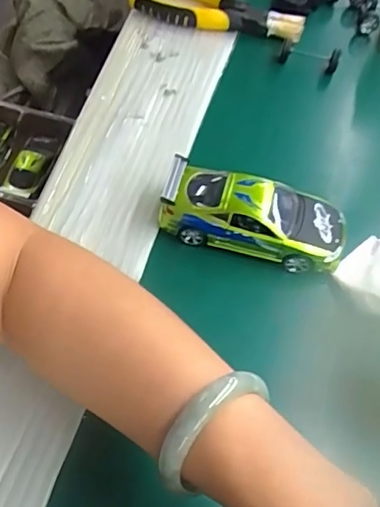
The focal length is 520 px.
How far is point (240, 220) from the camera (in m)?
0.35
